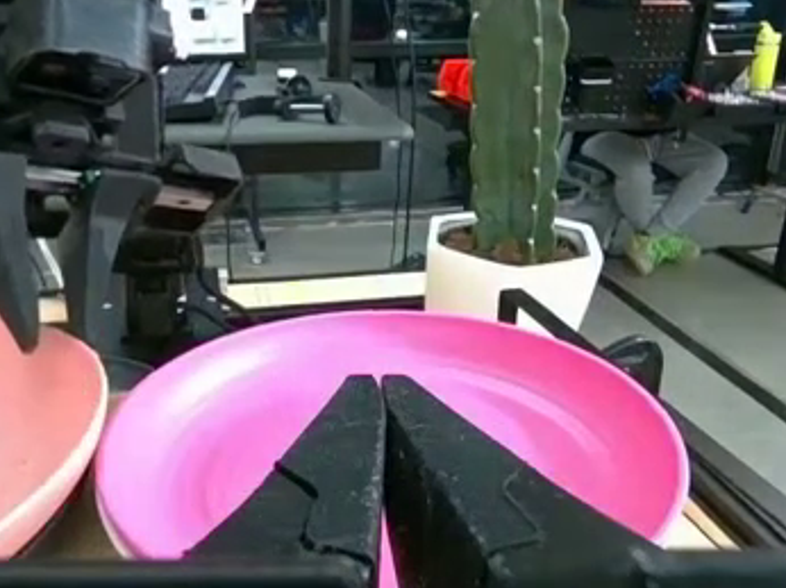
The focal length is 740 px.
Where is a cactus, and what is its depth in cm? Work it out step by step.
Position in the image: (519, 26)
Opposite edges: (473, 102), (559, 102)
Apparent span = 559 - 473 = 86 px
Actual span ≈ 6.0 cm
Distance from the camera = focal length · actual span / apparent span = 740 · 6.0 / 86 = 51.6 cm
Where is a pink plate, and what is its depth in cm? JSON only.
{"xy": [212, 421], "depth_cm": 28.9}
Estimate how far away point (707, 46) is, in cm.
224.1
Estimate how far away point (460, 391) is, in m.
0.319
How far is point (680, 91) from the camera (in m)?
2.229
